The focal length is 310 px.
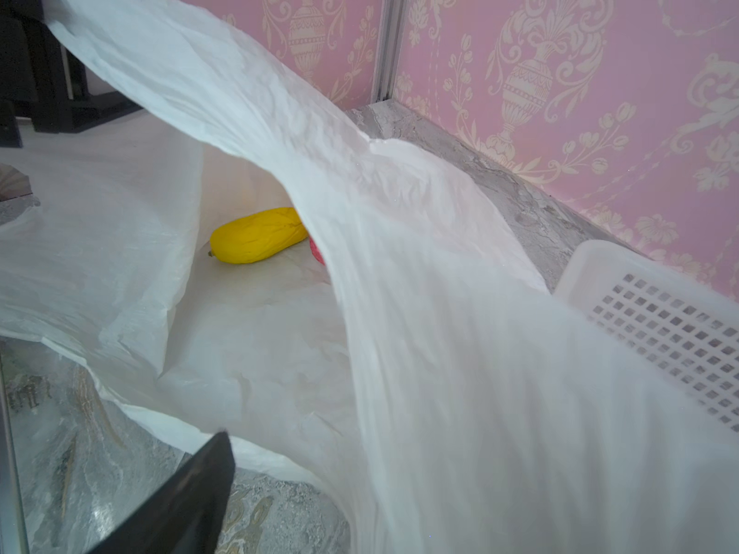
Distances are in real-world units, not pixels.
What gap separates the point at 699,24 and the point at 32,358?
2.579 ft

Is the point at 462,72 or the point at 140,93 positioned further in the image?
the point at 462,72

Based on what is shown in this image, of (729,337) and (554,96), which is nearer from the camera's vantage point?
(729,337)

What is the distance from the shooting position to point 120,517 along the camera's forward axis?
0.720ft

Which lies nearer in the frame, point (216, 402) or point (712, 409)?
point (216, 402)

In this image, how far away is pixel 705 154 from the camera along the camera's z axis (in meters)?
0.415

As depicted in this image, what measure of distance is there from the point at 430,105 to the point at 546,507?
75.4cm

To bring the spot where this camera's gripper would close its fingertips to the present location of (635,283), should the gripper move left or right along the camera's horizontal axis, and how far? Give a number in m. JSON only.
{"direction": "right", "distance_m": 0.263}

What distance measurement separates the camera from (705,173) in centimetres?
42.3

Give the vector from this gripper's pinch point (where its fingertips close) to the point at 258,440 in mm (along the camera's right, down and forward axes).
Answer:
(-88, 78, 163)

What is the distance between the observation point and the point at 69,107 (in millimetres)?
145

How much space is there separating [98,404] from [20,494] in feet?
0.208

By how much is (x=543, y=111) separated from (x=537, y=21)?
12.4 centimetres

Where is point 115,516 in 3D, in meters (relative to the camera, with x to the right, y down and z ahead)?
(-0.180, 0.159, 0.220)

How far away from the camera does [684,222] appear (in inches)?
18.08

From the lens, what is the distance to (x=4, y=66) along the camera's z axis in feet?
0.354

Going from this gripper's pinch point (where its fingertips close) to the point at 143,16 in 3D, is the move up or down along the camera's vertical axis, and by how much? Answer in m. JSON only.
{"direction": "up", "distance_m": 0.140}

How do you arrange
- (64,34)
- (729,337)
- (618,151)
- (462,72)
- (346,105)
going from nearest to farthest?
(64,34) → (729,337) → (618,151) → (462,72) → (346,105)

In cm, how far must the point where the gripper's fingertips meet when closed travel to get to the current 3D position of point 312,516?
18.8

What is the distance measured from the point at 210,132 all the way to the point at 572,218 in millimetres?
565

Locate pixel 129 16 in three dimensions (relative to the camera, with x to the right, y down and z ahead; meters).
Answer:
(-0.091, -0.092, 0.113)

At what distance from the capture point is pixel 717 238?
441 millimetres

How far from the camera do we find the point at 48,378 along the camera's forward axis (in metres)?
0.266

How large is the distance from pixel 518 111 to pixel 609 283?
14.88 inches

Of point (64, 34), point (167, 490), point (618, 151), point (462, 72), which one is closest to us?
point (167, 490)

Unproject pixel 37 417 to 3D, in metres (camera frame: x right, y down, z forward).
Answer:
(-0.270, 0.107, 0.248)

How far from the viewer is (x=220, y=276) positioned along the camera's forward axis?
351 mm
